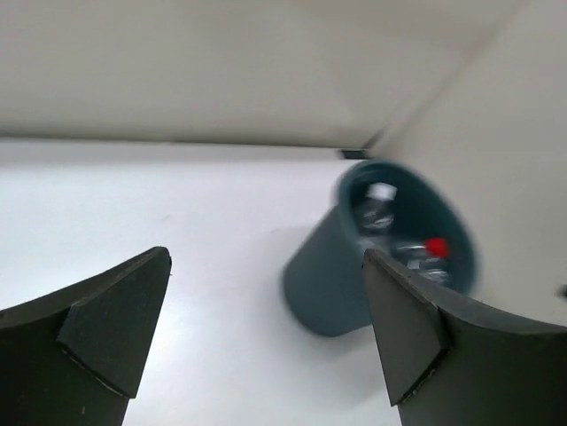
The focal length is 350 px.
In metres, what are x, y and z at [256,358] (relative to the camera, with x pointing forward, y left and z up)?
(0.520, 0.030, -0.212)

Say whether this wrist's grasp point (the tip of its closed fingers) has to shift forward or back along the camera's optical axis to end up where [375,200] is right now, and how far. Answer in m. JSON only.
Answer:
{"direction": "forward", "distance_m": 0.375}

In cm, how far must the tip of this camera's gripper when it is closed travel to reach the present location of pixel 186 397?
39.4

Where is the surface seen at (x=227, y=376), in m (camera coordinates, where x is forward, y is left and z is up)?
(0.489, 0.070, -0.226)

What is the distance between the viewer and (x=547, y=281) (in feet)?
2.287

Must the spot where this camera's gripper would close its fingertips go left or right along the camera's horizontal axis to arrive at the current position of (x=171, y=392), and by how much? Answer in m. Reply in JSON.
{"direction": "left", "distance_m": 0.132}

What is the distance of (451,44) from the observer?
0.714m

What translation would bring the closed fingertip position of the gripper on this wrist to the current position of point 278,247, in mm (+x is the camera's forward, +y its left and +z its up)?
(492, -9, -40)

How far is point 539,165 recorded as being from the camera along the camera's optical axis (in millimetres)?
694

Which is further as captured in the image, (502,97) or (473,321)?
(502,97)

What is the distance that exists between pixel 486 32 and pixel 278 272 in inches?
25.78

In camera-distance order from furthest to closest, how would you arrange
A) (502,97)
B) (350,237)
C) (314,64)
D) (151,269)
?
(502,97)
(314,64)
(350,237)
(151,269)

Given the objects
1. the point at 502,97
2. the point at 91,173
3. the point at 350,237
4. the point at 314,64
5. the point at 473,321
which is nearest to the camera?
the point at 473,321

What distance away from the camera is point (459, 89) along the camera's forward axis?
81.8cm

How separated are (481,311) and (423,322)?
1.3cm

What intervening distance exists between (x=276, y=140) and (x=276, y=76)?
18.4cm

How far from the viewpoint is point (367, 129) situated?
34.87 inches

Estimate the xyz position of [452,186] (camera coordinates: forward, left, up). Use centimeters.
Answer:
(85.7, -43.5, 7.3)

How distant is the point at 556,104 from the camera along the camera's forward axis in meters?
0.661

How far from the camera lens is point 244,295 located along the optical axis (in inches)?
22.22

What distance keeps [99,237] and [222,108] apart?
1.071 feet

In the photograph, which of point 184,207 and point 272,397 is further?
point 184,207

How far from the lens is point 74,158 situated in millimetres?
565

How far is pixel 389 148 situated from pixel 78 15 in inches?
31.15

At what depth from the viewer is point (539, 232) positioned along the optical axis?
0.702 m

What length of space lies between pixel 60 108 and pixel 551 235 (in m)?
0.931

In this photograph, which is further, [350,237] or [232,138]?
[232,138]
